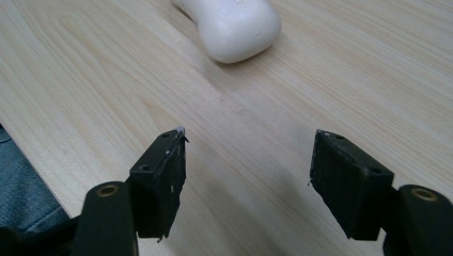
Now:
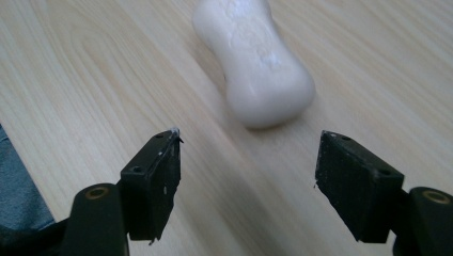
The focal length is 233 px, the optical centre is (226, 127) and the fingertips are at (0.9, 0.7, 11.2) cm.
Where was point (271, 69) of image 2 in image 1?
[236, 1]
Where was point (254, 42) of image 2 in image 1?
out of view
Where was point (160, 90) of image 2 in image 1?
[138, 49]
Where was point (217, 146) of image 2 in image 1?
[196, 88]
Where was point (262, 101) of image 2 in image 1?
[232, 32]
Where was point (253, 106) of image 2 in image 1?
[224, 38]
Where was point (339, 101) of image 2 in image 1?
[307, 39]
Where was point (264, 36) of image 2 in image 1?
out of view
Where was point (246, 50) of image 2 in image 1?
out of view
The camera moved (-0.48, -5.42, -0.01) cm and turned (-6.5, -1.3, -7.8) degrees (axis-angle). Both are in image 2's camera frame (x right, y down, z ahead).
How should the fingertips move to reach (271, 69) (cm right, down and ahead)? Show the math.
Same point in image 1: (236, 1)
Lens distortion: small
Without the rotation = (236, 1) rotated by (6.5, 1.3, 7.8) degrees = (262, -33)
Shift in y = -33 - 69 = -102 px
Pixels from centre = -33 - 127 = -160 px
Depth = (focal length * move down - pixels from centre * move ahead) / shift = (233 * (-5.42) - (-160) * (-0.01)) / (-102) = (-1262.86 - 1.6) / (-102) = -1264.46 / (-102) = 12.4 cm
Right of the camera = (x - centre x) * depth / focal length = (271 - 226) * 12.4 / 233 = 2.4 cm
Down from the camera = (y - centre y) * depth / focal length = (69 - 127) * 12.4 / 233 = -3.1 cm
Offset = (right, down, depth) - fingertips = (2.4, -3.1, 12.4) - (0.9, 0.7, 11.2) = (1.5, -3.8, 1.2) cm
Would closing now pinch that exact spot? no
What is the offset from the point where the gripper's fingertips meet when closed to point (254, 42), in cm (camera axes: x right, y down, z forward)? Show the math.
Same point in image 1: out of view, so can't triangulate
Depth: about 12.8 cm
Right of the camera = (x - centre x) * depth / focal length = (254 - 226) * 12.8 / 233 = 1.5 cm
Down from the camera = (y - centre y) * depth / focal length = (42 - 127) * 12.8 / 233 = -4.7 cm
Offset = (right, down, depth) - fingertips = (1.5, -4.7, 12.8) - (0.9, 0.7, 11.2) = (0.6, -5.4, 1.6) cm
Would closing now pinch that exact spot? no
